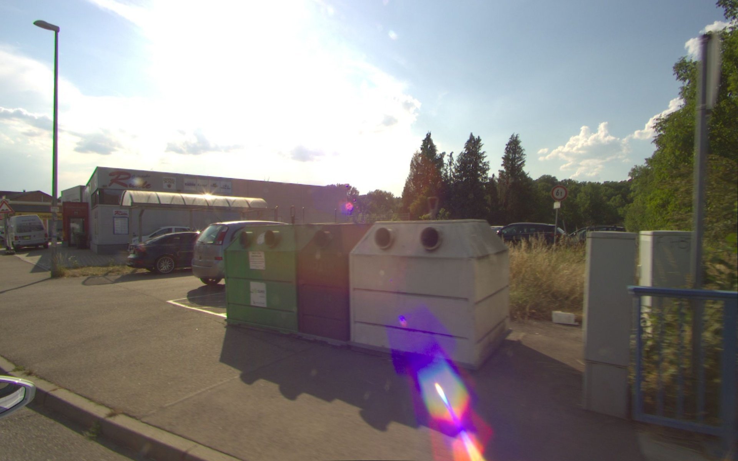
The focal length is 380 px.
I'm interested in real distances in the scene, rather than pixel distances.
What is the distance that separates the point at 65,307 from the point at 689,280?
32.5 feet

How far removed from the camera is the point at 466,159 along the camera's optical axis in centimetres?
3911

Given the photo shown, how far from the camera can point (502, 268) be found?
175 inches

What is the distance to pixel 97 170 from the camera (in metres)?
22.0

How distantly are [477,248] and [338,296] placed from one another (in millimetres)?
1704

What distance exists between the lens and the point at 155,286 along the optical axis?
1003cm

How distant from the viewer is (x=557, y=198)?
14.5 m

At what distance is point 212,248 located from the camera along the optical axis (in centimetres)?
873

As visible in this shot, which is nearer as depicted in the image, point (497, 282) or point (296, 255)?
point (497, 282)

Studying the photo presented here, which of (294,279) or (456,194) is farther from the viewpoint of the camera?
(456,194)

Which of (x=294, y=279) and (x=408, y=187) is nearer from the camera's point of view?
(x=294, y=279)

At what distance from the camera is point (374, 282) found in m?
4.26

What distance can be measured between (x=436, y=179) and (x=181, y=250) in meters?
31.9

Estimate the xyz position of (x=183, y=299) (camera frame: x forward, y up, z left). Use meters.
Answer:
(7.85, -1.23, 3.86)

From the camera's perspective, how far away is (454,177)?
39584 millimetres

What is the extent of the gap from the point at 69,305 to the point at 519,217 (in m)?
40.8

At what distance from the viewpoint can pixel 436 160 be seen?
1703 inches

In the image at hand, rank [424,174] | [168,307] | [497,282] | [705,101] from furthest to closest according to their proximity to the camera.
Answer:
1. [424,174]
2. [168,307]
3. [497,282]
4. [705,101]

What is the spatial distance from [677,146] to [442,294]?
662 inches

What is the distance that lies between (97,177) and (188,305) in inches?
798

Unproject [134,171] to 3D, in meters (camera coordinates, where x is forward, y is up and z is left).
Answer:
(22.06, 3.69, 13.72)

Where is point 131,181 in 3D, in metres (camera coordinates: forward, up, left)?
(21.97, 3.14, 13.87)

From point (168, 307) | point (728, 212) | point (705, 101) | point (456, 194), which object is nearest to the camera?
point (705, 101)
